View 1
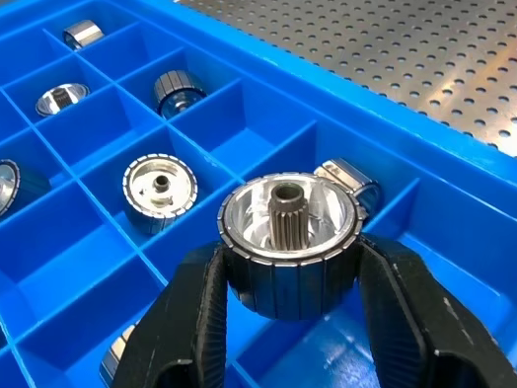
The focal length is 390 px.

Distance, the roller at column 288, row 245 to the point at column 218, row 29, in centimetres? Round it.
15
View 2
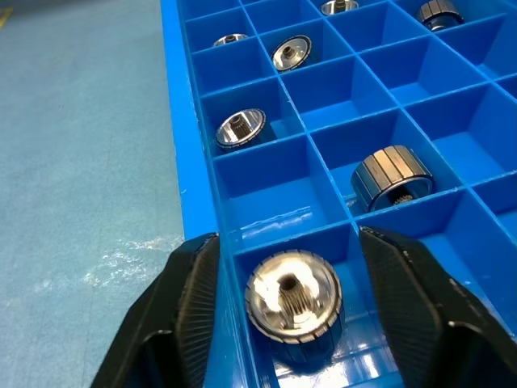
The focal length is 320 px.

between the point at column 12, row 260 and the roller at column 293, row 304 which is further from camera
point at column 12, row 260
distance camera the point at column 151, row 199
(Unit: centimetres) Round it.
19
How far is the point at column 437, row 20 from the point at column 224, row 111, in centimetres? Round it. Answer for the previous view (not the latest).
23
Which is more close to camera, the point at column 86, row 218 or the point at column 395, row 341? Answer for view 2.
point at column 395, row 341
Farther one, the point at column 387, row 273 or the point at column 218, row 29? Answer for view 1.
point at column 218, row 29
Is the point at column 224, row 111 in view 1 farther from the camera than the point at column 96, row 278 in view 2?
yes
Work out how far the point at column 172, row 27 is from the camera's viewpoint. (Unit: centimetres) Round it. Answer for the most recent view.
20
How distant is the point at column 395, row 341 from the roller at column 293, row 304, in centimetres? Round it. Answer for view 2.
3
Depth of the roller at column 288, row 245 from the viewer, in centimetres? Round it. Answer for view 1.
9
